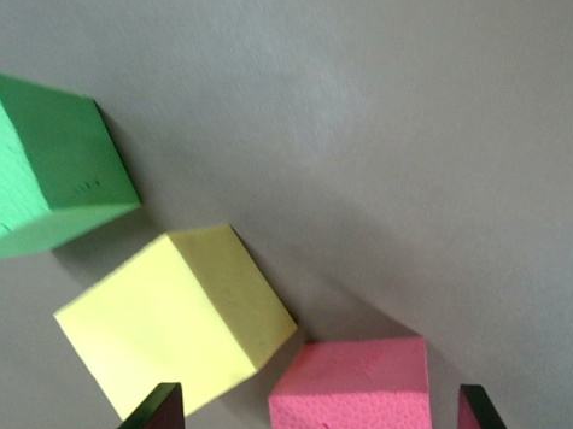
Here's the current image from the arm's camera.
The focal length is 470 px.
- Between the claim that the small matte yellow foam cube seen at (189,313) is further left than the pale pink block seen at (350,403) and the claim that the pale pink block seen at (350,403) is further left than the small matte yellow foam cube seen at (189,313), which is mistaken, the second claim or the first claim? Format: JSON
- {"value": "the second claim"}
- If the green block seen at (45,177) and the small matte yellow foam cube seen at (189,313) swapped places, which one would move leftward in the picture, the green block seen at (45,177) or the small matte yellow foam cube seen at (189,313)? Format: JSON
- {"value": "the small matte yellow foam cube"}
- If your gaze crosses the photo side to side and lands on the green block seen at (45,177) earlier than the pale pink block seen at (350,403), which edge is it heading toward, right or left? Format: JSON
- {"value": "right"}
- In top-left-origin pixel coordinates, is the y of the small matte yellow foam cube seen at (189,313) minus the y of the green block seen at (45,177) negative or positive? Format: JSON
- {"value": "positive"}
